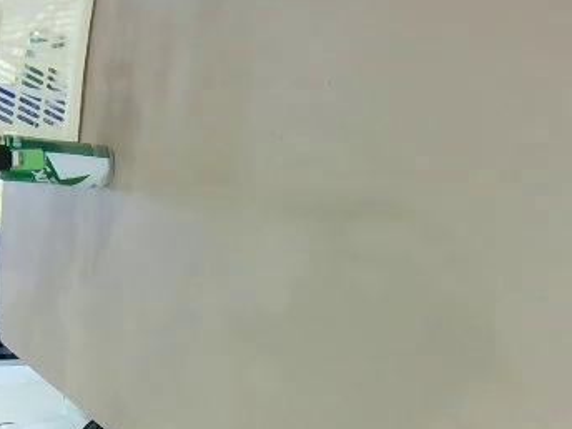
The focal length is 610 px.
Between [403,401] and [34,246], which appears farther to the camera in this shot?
[34,246]

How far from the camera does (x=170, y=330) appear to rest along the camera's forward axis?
0.539 m

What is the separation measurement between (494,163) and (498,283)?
0.061 m

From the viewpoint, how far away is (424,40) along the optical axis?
34.1 centimetres

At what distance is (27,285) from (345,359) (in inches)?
28.46

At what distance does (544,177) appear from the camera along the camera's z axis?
0.905ft

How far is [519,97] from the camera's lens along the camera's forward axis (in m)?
0.289

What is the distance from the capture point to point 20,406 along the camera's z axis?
1.595 meters

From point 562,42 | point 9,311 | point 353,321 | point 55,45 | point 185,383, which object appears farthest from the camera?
point 9,311

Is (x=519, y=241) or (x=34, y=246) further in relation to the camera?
(x=34, y=246)

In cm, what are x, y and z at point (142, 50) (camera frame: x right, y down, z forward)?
(-15.2, -18.1, 63.2)

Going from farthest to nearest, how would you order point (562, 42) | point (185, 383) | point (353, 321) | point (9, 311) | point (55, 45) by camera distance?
1. point (9, 311)
2. point (55, 45)
3. point (185, 383)
4. point (353, 321)
5. point (562, 42)

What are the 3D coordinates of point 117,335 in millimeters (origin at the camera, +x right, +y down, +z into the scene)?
(-181, 127, 625)

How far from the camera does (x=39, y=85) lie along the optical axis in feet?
2.300

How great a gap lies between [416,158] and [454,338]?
0.103 metres

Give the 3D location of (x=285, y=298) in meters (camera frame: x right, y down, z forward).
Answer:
(0.000, 0.058, 0.420)

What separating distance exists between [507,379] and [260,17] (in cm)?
33.1

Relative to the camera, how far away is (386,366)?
344 millimetres

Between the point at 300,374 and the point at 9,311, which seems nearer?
the point at 300,374

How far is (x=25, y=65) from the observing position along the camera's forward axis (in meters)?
0.691

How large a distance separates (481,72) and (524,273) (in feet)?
0.355

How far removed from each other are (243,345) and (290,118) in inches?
6.82

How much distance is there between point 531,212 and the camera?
28.0 cm
